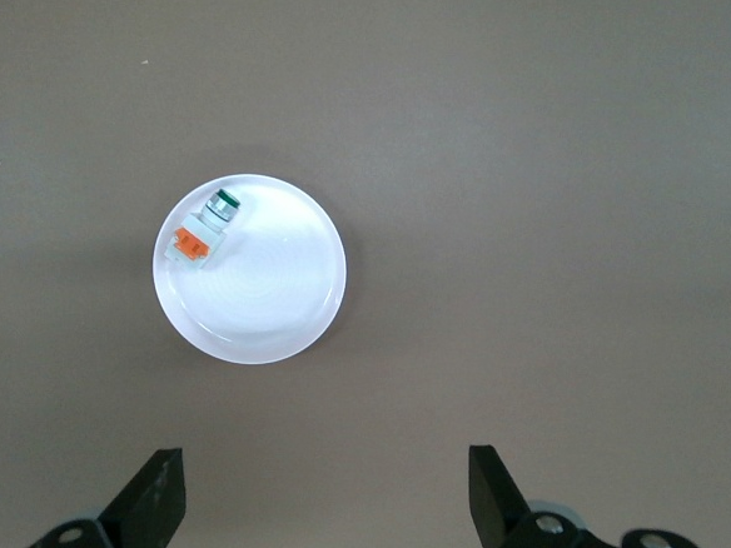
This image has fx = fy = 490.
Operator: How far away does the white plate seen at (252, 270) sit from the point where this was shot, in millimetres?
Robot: 474
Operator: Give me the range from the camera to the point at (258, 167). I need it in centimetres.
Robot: 46.2
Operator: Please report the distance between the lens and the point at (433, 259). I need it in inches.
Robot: 19.2
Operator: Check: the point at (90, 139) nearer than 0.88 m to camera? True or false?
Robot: true
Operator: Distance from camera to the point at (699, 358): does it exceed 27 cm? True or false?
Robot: true
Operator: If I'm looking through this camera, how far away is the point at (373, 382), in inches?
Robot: 19.8
